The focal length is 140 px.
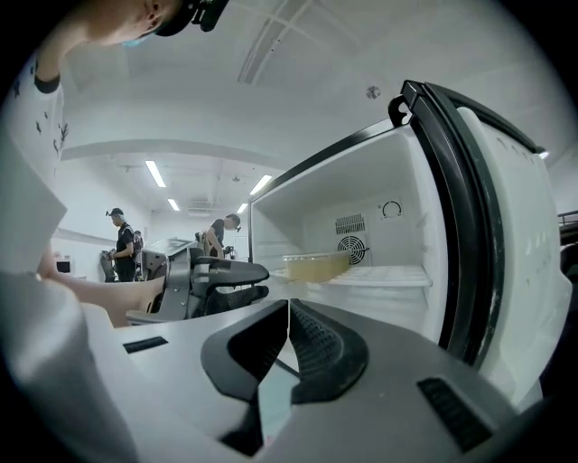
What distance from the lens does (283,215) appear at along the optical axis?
411 mm

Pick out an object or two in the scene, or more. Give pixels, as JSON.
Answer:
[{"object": "door", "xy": [488, 226]}]

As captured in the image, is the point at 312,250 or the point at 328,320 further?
the point at 312,250

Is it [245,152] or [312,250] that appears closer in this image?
[312,250]

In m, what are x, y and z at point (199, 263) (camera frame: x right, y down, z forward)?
(-0.121, 0.043, 0.159)

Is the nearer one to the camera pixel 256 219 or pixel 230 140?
pixel 256 219

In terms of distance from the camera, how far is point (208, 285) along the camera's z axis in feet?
0.487

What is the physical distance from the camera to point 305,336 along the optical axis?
0.079 m

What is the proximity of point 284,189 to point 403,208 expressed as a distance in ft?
0.920

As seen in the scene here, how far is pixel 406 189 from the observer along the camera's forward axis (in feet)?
0.803

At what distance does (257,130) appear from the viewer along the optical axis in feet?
4.470

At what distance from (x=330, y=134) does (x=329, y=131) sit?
0.049 meters

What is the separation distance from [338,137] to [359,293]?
2530 mm

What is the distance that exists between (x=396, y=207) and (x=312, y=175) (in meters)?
0.224

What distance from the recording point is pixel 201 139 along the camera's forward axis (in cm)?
103.7

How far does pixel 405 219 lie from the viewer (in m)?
0.261

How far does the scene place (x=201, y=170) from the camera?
9.110ft

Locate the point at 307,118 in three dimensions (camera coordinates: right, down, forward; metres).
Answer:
(0.267, -1.776, 1.769)
